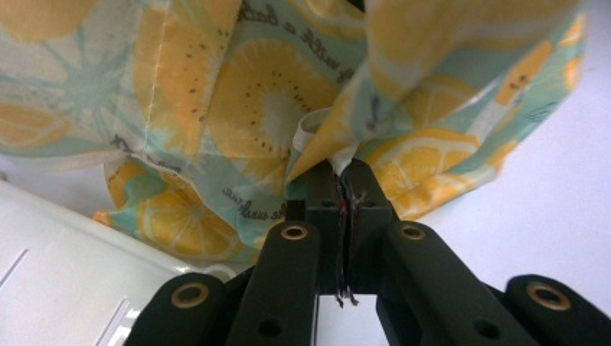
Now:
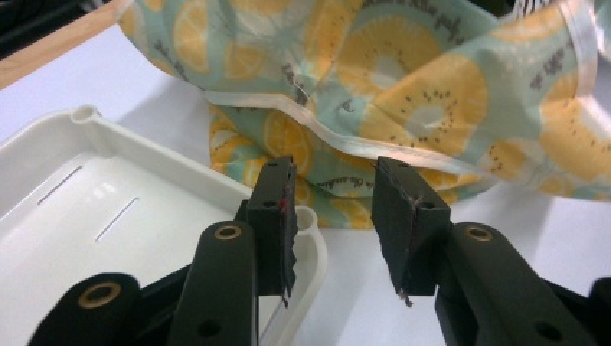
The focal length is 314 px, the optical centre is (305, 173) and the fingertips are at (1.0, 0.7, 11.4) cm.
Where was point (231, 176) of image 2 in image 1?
[121, 228]
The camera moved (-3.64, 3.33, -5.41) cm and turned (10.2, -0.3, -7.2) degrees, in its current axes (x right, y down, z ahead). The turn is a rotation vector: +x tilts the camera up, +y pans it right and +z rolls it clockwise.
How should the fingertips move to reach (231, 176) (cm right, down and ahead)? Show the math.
Same point in image 1: (121, 228)
Lens distortion: small
Without the rotation = (121, 228) rotated by (-10.2, 0.3, 7.2) degrees = (106, 263)
Disparity in x = 106 − 231 = -125 px
Pixels from centre = 106 − 305 = -199 px
Depth = (focal length × move right − pixels from centre × move ahead) ÷ disparity = (314 × (-3.64) − (-199) × (-5.41)) ÷ (-125) = (-1142.96 − 1076.59) ÷ (-125) = -2219.55 ÷ (-125) = 17.8 cm
Right of the camera = (x − centre x) × depth ÷ focal length = (231 − 305) × 17.8 ÷ 314 = -4.2 cm
Down from the camera = (y − centre y) × depth ÷ focal length = (176 − 173) × 17.8 ÷ 314 = 0.2 cm
From the fingertips = (right, down, depth) − fingertips = (-4.2, 0.2, 17.8) − (1.0, 0.7, 11.4) = (-5.2, -0.5, 6.4) cm
If I closed now, would that point be between the fingertips? no
